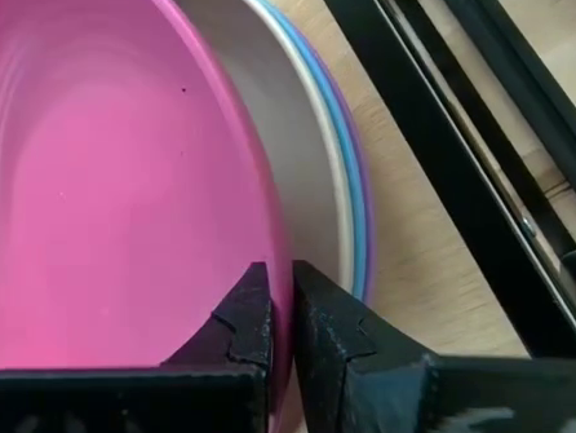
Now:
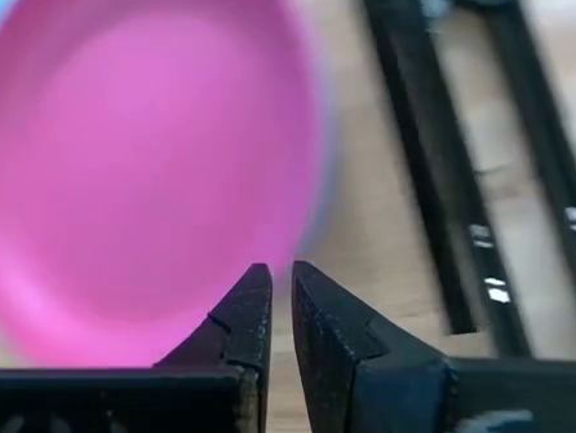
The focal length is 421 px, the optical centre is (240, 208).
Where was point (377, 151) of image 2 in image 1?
[409, 153]
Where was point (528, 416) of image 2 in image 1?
on the gripper
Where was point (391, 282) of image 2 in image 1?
[473, 320]
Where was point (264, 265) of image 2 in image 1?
on the gripper
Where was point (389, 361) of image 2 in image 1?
on the gripper
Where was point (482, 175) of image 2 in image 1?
out of view
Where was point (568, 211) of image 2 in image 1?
out of view
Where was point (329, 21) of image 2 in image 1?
[311, 12]
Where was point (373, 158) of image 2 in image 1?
[406, 163]
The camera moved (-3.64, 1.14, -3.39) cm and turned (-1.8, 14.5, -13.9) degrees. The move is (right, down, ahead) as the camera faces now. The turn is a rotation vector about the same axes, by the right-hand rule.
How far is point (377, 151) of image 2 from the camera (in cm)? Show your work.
In image 1: (409, 153)
Lens distortion: small
Without the rotation = (409, 153) rotated by (1.8, -14.5, 13.9) degrees = (305, 171)
Disparity in x = 305 - 377 = -72 px
Pixels from centre = 305 - 240 = 65 px
Depth = (focal length * move right - pixels from centre * move ahead) / disparity = (421 * (-3.64) - 65 * (-3.39)) / (-72) = (-1532.44 - (-220.35)) / (-72) = -1312.09 / (-72) = 18.2 cm
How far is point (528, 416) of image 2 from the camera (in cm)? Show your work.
In image 1: it moves with the camera, so can't triangulate
Depth by eye ≈ 3.6 cm
